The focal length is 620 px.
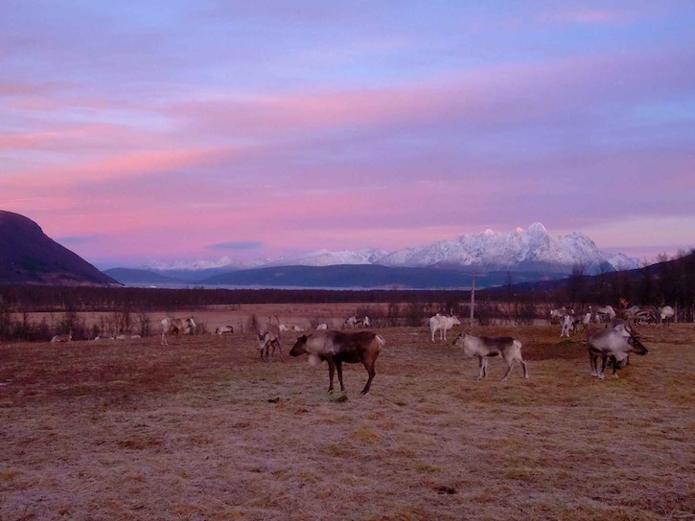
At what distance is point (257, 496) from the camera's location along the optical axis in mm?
8641

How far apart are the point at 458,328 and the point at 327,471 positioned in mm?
41781

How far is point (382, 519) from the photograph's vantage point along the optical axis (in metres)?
7.71

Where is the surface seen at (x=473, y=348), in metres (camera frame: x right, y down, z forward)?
(4.09, 2.86, 20.19)

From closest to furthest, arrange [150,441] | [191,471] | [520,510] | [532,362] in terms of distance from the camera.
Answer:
[520,510] < [191,471] < [150,441] < [532,362]

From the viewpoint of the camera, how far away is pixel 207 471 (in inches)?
389

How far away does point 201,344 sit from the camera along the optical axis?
111 ft

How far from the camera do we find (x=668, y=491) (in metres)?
8.61

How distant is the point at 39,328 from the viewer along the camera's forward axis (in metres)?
66.7

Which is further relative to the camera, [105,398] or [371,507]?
[105,398]

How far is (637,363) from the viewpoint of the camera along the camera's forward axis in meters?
23.0

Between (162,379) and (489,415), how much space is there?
11.5 m

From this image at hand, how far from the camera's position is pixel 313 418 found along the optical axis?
13987 mm

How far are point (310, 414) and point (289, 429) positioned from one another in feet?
5.37

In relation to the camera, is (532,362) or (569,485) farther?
(532,362)

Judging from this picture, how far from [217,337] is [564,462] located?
3097 centimetres

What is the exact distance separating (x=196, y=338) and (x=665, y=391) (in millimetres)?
27673

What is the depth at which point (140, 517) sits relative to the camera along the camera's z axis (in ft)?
26.0

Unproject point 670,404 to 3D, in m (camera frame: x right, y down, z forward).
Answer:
(8.14, 3.64, 15.47)

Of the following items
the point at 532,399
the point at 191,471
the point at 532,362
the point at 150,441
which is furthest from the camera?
the point at 532,362

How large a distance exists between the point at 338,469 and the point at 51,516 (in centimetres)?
413

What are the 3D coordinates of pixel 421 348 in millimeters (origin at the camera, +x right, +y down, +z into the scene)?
(3665, 4358, 30835)

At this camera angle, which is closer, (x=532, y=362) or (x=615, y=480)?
(x=615, y=480)
